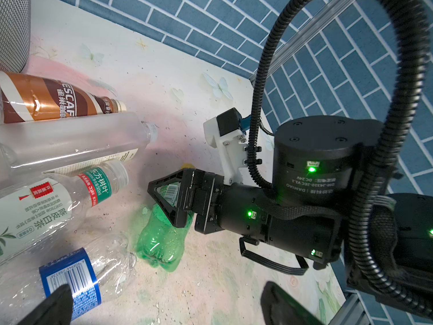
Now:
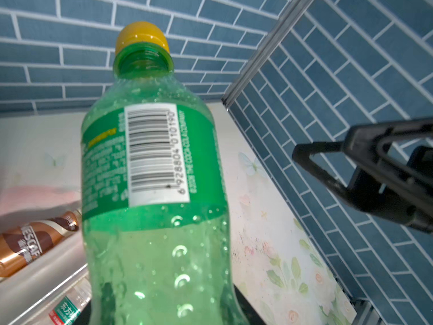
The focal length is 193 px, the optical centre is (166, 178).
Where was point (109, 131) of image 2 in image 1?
moved
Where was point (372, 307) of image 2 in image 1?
[358, 299]
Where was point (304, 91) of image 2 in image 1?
[336, 80]
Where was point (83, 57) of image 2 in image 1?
out of view
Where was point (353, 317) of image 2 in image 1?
[343, 302]
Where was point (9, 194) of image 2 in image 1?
[42, 63]
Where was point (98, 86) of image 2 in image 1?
[146, 5]
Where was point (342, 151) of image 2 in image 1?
moved
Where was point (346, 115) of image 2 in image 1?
[374, 106]
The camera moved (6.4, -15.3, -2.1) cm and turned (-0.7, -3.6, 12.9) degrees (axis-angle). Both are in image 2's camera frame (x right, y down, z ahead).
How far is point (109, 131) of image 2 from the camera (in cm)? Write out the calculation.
Match in image 1: it moved, so can't triangulate
Estimated depth ≈ 6.2 cm
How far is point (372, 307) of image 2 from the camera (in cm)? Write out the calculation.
Match in image 1: (358, 299)
Lens distortion: small, but non-square pixels can throw off triangulation
Estimated depth ≈ 54.0 cm
